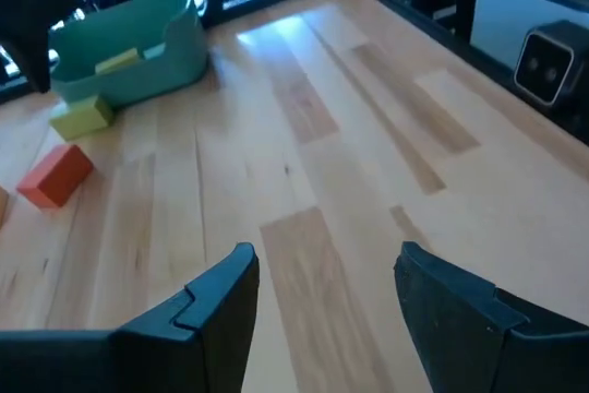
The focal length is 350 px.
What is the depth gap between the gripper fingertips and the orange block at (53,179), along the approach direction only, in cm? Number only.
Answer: 22.6
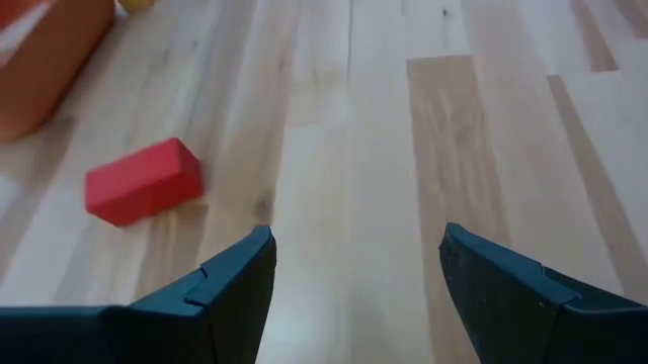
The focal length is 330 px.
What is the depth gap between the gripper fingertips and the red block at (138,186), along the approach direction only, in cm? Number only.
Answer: 8.4
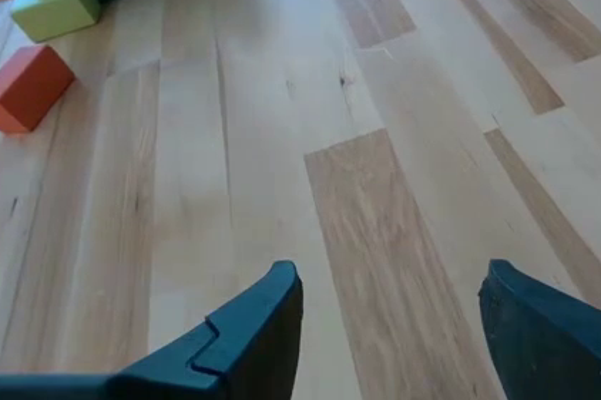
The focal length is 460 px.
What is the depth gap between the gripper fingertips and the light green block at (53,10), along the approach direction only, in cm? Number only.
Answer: 32.3
